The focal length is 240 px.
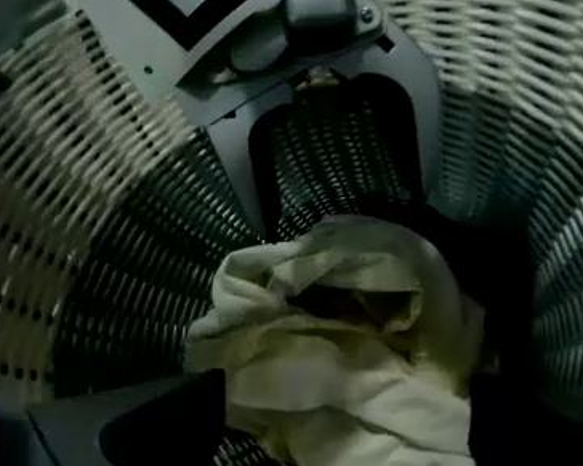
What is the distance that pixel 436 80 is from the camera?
11.1 cm

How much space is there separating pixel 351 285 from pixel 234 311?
111 millimetres

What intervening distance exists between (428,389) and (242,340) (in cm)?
16.5

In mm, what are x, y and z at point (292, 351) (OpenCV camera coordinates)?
(-2, 98, 188)

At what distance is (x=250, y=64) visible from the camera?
0.386ft

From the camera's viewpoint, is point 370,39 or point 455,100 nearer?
point 370,39

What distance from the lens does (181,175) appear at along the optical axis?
229mm

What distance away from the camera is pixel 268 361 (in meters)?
0.18

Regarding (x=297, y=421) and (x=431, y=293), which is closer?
(x=297, y=421)

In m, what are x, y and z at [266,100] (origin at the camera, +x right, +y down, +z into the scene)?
(-0.015, -0.073, 0.128)

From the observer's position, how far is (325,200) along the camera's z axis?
1.099 feet

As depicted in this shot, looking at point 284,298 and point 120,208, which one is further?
point 284,298

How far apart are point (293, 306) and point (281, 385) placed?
0.259ft

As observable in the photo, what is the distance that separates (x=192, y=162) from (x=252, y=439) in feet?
0.86

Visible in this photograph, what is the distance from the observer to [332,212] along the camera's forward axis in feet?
1.11

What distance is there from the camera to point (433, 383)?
16.0 cm

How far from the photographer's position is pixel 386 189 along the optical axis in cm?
28.6
